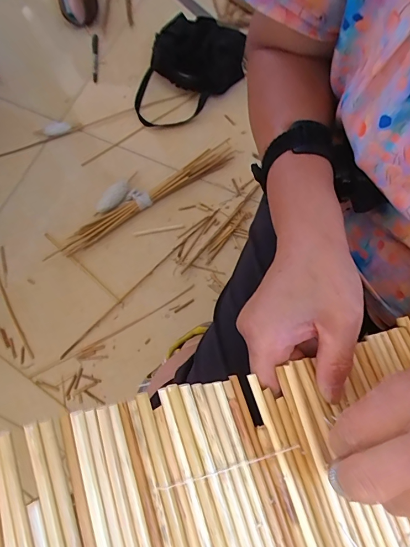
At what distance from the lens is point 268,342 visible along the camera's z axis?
22.2cm

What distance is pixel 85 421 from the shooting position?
0.20 m

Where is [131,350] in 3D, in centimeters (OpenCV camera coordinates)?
(-14.0, 14.8, 70.5)

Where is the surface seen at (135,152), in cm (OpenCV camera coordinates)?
(-15.7, -27.5, 83.5)

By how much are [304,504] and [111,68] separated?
42.58 inches

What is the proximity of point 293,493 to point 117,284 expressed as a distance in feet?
1.91

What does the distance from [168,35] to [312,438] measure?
99.7 centimetres

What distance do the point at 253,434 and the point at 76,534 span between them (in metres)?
0.11

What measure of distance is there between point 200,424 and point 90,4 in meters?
1.28

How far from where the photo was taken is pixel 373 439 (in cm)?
17.4

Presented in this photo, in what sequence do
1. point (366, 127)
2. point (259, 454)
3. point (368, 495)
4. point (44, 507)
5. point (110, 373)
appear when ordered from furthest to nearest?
point (110, 373), point (366, 127), point (259, 454), point (44, 507), point (368, 495)

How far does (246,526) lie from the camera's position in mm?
202

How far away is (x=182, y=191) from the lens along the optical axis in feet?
2.63

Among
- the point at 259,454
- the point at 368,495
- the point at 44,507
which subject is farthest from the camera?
the point at 259,454

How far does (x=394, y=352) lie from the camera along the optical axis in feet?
0.82

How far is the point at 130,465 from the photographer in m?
0.20

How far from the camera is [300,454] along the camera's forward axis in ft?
0.71

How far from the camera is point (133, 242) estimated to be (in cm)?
76.7

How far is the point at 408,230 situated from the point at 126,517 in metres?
0.27

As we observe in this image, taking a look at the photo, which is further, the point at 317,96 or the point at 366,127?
the point at 317,96

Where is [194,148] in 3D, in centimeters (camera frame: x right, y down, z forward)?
(-2.4, -29.0, 85.4)

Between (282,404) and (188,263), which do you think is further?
(188,263)

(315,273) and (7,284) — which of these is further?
(7,284)
